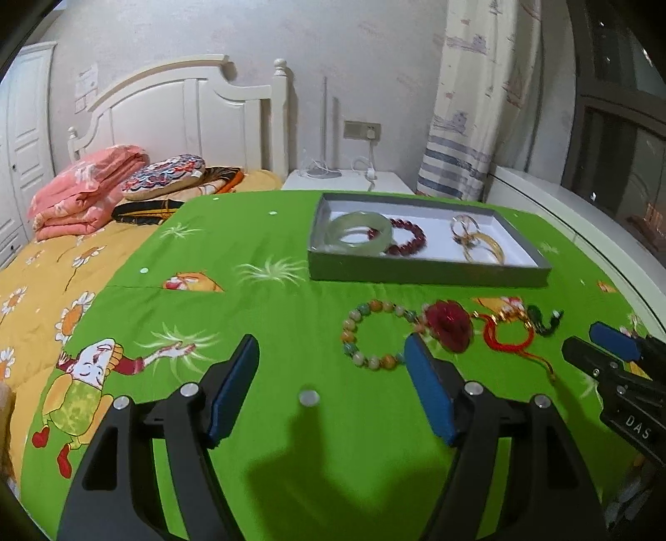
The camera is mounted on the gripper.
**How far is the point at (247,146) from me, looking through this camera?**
Roughly 1.07 m from the viewpoint.

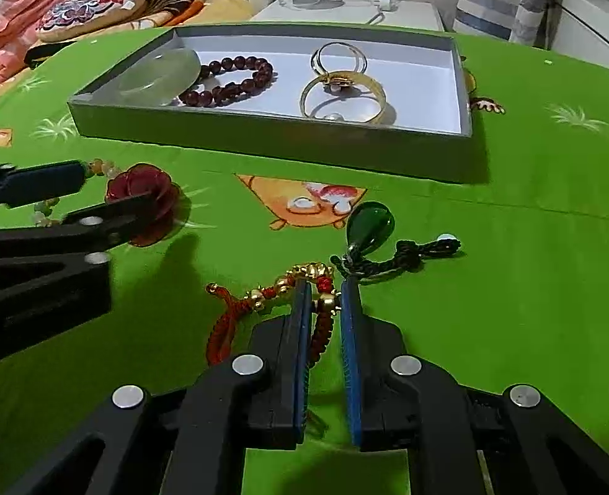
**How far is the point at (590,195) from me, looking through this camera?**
Roughly 0.19 m from the viewpoint.

